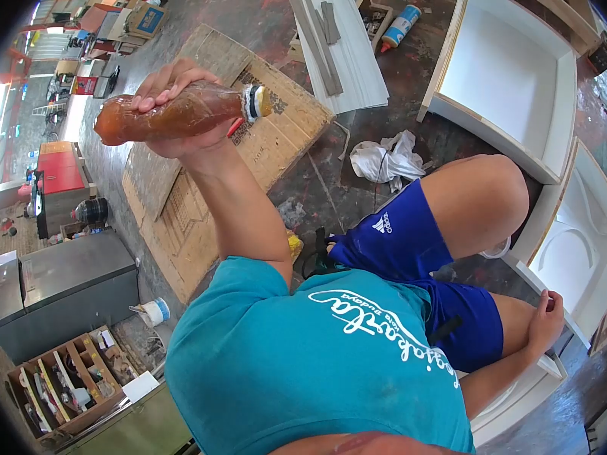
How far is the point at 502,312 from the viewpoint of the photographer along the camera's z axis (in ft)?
1.09

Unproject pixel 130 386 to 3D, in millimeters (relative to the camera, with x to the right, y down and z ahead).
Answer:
(-1347, 1196, 1088)

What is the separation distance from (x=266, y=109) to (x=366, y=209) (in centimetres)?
62.5

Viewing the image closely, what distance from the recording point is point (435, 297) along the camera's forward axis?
42.5 cm

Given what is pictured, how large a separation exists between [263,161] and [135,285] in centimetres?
194.7

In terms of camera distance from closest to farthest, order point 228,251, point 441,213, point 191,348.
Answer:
1. point 191,348
2. point 441,213
3. point 228,251

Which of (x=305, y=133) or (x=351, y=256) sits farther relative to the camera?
(x=351, y=256)

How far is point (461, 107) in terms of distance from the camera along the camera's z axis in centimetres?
43.3

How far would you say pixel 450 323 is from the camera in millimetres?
400

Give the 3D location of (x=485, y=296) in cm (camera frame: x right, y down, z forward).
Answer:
(40.5, 15.4, 38.7)

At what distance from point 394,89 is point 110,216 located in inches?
99.59

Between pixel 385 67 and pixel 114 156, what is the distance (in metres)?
2.18

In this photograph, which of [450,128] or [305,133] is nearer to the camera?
[305,133]

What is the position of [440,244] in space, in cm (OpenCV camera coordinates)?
(21.2, 2.6, 31.7)

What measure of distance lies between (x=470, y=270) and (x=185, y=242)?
890mm

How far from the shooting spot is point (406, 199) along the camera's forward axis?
0.37 m

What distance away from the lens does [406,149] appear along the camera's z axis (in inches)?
24.93

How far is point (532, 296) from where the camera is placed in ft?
1.61

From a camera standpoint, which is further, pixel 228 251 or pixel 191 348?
pixel 228 251

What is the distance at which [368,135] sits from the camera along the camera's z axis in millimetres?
695

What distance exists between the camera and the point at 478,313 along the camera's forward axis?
372mm

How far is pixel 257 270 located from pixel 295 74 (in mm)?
776

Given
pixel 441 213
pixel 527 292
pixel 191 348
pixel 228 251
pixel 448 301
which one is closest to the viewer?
pixel 191 348
